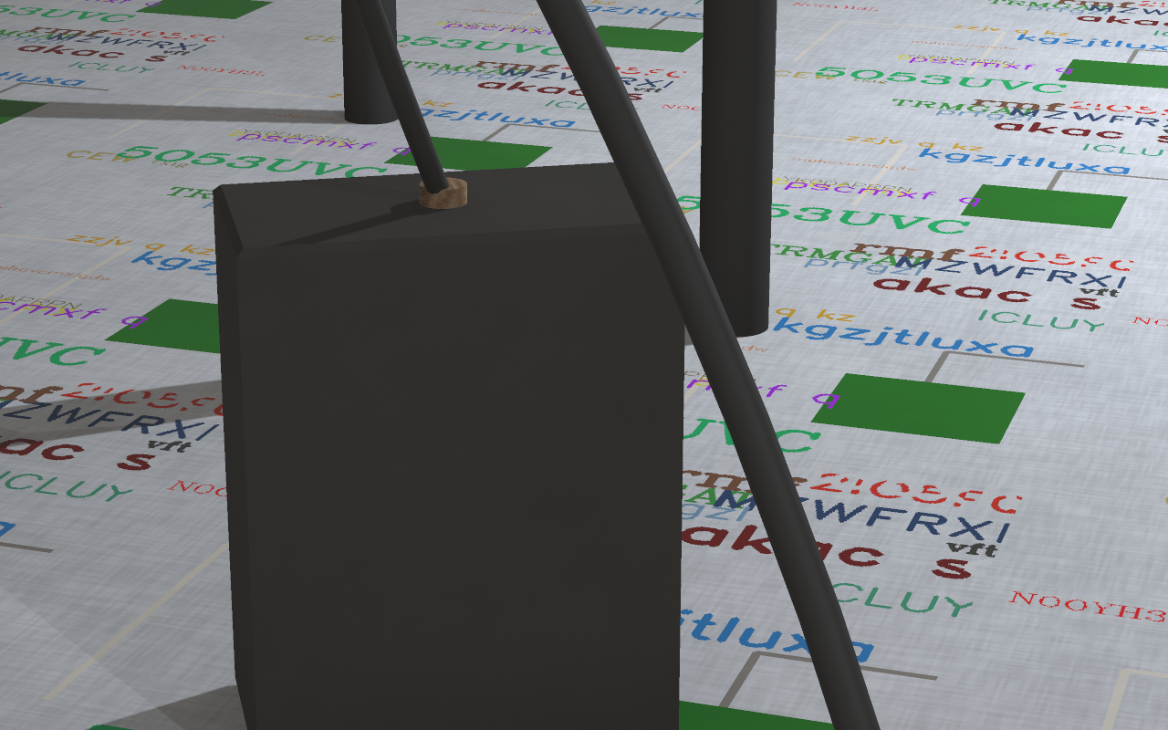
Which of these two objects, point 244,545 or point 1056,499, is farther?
point 1056,499

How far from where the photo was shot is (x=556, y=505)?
0.68 meters

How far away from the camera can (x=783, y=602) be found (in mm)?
800

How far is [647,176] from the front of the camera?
1.199 ft

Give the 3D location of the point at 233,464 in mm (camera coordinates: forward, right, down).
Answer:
(698, -93, 26)

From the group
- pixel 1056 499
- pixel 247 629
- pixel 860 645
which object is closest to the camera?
pixel 247 629

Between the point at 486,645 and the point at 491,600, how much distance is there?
0.01 meters

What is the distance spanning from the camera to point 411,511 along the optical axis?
67.3cm

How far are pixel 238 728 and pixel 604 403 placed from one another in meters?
0.14

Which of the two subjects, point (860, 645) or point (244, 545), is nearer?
point (244, 545)

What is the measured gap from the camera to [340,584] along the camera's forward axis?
675 millimetres

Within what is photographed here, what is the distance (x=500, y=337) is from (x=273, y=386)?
0.190 feet

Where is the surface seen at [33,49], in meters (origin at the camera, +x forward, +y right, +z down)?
(1.522, -0.318, -0.182)

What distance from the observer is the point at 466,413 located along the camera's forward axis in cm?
66.8

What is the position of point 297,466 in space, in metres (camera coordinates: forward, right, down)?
(0.662, -0.072, 0.026)

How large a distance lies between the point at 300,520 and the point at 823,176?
0.64 metres

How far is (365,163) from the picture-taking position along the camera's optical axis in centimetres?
128.4

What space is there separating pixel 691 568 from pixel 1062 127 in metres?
0.60

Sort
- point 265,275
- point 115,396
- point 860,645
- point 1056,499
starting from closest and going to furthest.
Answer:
point 265,275
point 860,645
point 1056,499
point 115,396

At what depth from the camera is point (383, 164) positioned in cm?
128.2

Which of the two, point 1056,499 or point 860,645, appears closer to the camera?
point 860,645

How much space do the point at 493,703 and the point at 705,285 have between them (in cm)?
35.2

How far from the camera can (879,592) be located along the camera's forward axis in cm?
80.7
